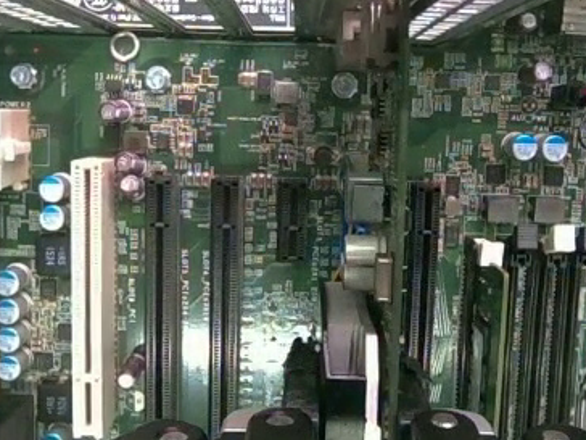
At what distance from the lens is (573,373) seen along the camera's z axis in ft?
0.69

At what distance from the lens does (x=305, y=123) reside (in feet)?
0.65

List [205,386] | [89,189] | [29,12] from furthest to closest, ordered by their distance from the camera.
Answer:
[205,386], [89,189], [29,12]

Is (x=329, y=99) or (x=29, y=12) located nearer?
(x=29, y=12)

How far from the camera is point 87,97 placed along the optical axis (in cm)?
19.8

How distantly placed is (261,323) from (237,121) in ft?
0.21

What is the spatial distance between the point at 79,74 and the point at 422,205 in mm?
114

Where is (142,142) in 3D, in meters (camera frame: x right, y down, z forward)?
(-0.047, -0.024, 0.199)

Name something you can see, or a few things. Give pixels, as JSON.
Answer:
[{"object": "gpu", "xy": [350, 373]}]

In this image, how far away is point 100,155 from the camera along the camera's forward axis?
0.20m

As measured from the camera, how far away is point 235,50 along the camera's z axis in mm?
195

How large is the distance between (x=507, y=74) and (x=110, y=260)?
5.42 inches

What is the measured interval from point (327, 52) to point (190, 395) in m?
0.12

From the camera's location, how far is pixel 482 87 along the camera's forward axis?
0.20 meters

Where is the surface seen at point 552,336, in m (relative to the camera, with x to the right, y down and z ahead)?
(0.085, 0.038, 0.207)

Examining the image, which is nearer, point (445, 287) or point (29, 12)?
point (29, 12)

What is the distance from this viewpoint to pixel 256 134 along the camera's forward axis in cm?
19.9

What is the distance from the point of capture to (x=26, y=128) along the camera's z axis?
196 millimetres
